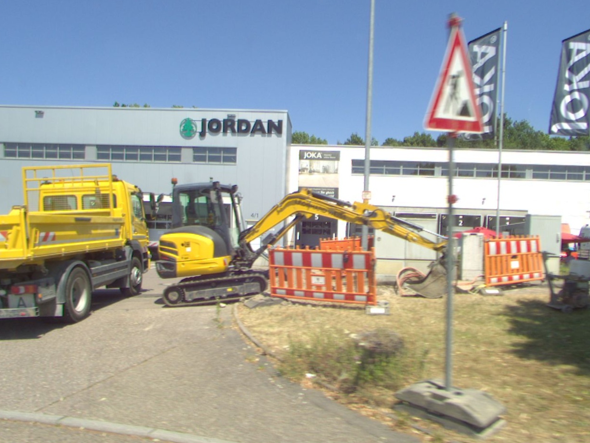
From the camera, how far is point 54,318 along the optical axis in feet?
26.2

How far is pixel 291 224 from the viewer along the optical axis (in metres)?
9.70

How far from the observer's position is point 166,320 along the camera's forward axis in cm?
819

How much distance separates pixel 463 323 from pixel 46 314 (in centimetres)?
677

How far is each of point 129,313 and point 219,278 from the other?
6.27 ft

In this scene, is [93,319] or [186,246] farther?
[186,246]

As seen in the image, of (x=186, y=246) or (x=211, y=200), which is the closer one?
(x=186, y=246)

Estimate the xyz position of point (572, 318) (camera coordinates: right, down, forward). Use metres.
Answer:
(4.39, 1.48, 7.38)

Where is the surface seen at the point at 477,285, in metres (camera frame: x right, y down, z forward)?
(4.17, 1.41, 10.64)

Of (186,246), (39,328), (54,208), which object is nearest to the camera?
(39,328)

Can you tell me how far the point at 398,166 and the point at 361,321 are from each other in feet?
130

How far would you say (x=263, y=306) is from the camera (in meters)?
8.66

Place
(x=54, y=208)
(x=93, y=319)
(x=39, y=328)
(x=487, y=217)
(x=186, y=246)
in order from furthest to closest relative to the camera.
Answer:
1. (x=487, y=217)
2. (x=54, y=208)
3. (x=186, y=246)
4. (x=93, y=319)
5. (x=39, y=328)

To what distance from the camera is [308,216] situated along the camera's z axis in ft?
31.4

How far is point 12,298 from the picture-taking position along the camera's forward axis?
282 inches

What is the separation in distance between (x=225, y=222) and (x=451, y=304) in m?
4.81

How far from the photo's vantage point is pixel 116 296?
37.7ft

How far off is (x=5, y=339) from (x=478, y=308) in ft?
25.5

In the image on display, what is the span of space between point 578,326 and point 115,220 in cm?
881

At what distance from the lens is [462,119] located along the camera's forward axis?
12.0 ft

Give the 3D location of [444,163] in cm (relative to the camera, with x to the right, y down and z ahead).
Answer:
(1267, -464, 4011)

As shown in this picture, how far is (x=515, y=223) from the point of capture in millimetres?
38852

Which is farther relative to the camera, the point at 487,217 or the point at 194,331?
the point at 487,217
